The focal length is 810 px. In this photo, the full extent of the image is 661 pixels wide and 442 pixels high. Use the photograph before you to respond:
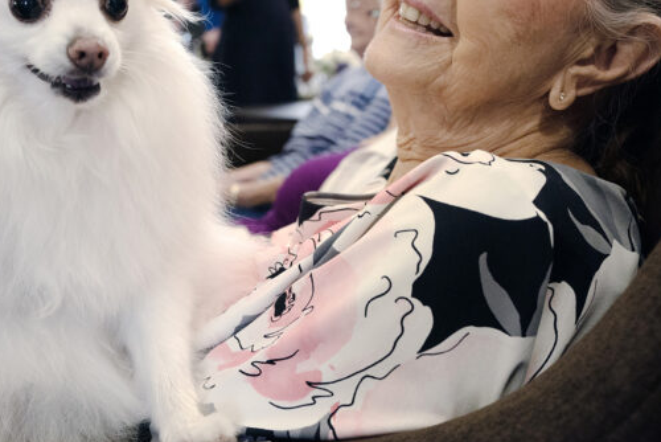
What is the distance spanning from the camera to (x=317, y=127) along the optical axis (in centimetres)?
208

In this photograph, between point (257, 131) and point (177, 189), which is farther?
point (257, 131)

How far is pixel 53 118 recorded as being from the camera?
834 mm

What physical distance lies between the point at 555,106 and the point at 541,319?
0.33 m

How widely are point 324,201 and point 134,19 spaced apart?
0.41 meters

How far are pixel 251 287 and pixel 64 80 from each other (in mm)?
381

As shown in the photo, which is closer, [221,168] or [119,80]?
[119,80]

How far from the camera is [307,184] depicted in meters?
1.54

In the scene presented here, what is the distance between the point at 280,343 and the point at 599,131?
1.80 feet

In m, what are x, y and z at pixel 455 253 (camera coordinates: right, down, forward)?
(0.11, 0.03, 0.77)

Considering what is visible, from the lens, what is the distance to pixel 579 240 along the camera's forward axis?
805 mm

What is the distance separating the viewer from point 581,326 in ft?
2.66

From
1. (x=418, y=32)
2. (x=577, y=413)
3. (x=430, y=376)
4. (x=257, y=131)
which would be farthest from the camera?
(x=257, y=131)

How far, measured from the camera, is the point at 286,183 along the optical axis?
5.09 feet

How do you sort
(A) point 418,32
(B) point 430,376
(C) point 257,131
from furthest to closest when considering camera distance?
(C) point 257,131, (A) point 418,32, (B) point 430,376

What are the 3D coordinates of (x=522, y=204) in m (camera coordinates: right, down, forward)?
(0.18, -0.02, 0.79)

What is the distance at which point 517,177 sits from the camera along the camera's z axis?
2.69ft

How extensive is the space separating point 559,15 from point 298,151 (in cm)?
122

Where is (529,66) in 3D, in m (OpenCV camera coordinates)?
(0.24, -0.19, 1.00)

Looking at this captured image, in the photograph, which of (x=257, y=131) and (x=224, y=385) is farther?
(x=257, y=131)

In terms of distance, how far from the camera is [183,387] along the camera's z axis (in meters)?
0.79

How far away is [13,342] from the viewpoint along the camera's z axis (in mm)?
810

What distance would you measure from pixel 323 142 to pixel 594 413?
59.1 inches
